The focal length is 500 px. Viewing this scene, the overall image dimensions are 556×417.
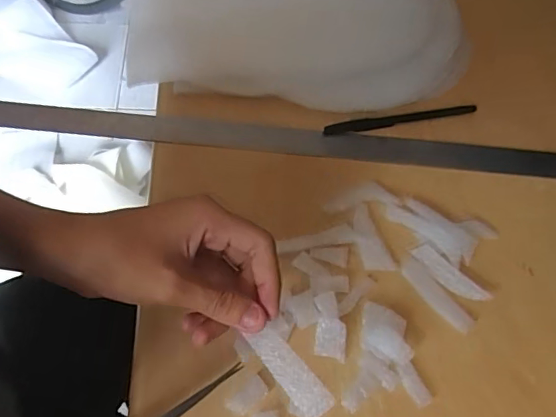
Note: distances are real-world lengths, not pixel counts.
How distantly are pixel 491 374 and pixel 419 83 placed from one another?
0.26 metres

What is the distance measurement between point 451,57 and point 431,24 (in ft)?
0.12

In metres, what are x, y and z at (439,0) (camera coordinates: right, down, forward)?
(0.162, -0.214, 0.531)

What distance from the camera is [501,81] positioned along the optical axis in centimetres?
52.0

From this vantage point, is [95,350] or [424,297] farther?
[95,350]

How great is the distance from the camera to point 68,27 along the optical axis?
5.195 ft

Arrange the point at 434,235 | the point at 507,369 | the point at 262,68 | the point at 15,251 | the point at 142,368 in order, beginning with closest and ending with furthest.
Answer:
the point at 15,251 < the point at 142,368 < the point at 507,369 < the point at 434,235 < the point at 262,68

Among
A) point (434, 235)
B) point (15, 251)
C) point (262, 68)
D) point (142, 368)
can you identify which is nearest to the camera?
point (15, 251)

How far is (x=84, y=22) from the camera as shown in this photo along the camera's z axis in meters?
1.59

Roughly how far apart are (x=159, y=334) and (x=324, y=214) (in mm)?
156

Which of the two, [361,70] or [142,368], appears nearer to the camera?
[142,368]

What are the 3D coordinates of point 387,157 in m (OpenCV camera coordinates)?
(0.092, -0.045, 0.450)

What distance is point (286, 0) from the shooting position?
48.6cm

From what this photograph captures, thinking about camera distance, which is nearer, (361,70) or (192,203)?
(192,203)

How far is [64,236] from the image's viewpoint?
0.858ft

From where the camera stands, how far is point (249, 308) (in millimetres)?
279

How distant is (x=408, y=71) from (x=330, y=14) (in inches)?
3.64

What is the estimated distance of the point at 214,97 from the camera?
451 mm

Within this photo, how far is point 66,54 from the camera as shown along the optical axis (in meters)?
1.46

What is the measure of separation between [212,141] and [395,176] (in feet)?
0.52

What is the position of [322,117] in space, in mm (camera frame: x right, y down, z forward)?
(37, -83, 457)

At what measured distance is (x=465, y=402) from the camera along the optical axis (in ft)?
1.13

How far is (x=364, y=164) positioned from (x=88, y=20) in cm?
147.3
